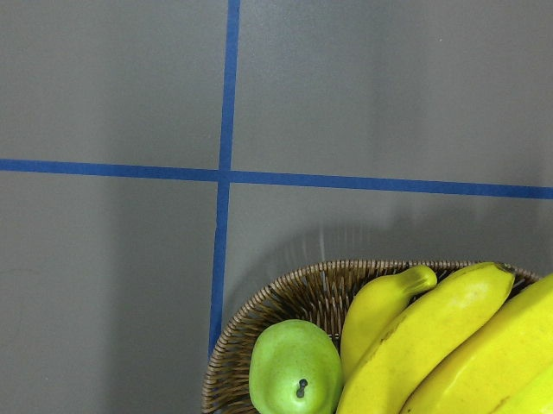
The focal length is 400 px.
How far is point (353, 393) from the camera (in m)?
0.257
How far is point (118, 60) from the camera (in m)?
0.340
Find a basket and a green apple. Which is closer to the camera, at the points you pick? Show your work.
Basket: at (315, 293), depth ≈ 32.4 cm
Green apple: at (296, 379), depth ≈ 25.1 cm
Depths: 25.1 < 32.4
Answer: green apple
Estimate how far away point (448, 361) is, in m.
0.249
